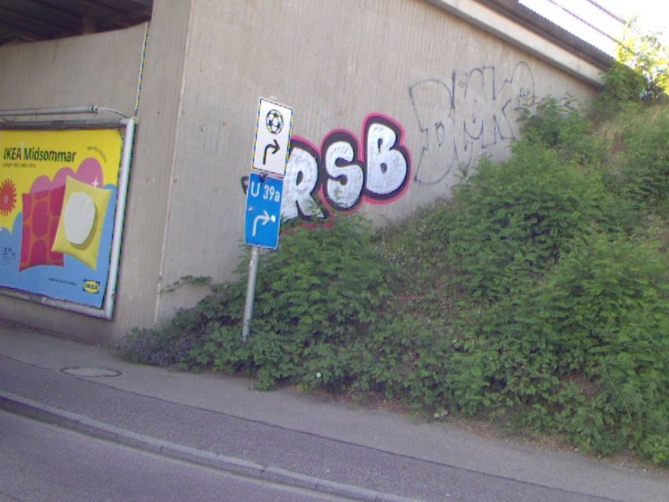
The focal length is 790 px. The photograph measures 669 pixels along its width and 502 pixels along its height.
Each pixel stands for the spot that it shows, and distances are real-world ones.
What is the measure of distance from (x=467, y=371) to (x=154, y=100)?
18.9 ft

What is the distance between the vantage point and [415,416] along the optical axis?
27.2ft

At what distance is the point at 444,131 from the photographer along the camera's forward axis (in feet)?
47.2

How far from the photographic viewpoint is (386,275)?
427 inches

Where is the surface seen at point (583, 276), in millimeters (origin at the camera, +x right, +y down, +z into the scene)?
(3020, 296, 9368)

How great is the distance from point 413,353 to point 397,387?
3.23ft

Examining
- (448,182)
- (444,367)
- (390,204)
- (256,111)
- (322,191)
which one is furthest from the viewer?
(448,182)

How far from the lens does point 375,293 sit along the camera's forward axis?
11233 millimetres

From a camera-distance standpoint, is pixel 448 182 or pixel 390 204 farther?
pixel 448 182

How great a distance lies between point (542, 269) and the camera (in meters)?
11.1

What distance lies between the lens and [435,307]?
10.5 metres

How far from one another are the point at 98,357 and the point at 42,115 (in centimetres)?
371

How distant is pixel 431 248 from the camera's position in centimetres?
1211

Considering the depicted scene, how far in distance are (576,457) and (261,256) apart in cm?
504

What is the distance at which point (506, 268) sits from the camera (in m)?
10.6

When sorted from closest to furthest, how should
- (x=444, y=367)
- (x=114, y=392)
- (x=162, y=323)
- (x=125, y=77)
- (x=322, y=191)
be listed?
(x=114, y=392), (x=444, y=367), (x=162, y=323), (x=125, y=77), (x=322, y=191)

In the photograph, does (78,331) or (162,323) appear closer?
(162,323)

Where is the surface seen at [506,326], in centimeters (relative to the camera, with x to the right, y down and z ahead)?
(214, 90, 964)

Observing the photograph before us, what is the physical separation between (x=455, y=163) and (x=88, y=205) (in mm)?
6544

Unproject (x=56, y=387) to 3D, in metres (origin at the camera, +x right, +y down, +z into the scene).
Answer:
(-2.86, 1.37, 8.28)

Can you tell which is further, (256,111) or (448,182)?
(448,182)

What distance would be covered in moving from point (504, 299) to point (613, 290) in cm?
130

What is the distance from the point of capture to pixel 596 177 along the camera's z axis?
1152 cm
